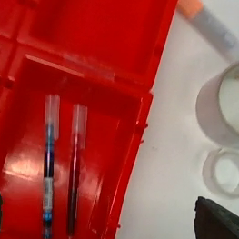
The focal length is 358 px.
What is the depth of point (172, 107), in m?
0.388
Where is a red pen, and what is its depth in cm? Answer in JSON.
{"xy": [73, 169], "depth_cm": 35.4}
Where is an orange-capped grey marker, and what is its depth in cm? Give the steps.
Location: (210, 22)
Endpoints: (201, 34), (218, 19)
Size in pixels = sqrt((218 - 201)^2 + (34 - 19)^2) = 23 px
True size: about 2.4 cm
Distance = focal length * true size / size in pixels = 358 * 2.4 / 23 = 37.4 cm
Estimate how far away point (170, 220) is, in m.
0.376
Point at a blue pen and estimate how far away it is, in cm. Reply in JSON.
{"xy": [48, 166], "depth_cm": 34.7}
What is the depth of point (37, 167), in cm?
35.2
